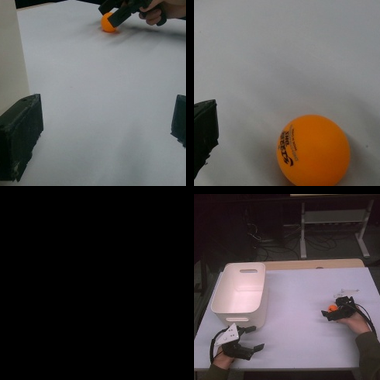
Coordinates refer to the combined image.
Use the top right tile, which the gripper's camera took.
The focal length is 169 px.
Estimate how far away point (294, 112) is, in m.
0.127
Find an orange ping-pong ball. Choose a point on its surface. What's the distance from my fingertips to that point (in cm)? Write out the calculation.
Where the fingertips would meet: pixel (296, 102), depth ≈ 11.2 cm
Orange ping-pong ball: pixel (313, 149), depth ≈ 8.0 cm
Ahead = object depth − fingertip depth = 8.0 − 11.2 = -3.2 cm
Right of the fingertips ≈ 0.6 cm
Down from the fingertips ≈ 2.0 cm
Distance = √(ahead² + right² + down²) = √((-3.2)² + 0.6² + 2.0²) = 3.8 cm
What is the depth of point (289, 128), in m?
0.088
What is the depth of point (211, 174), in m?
0.108
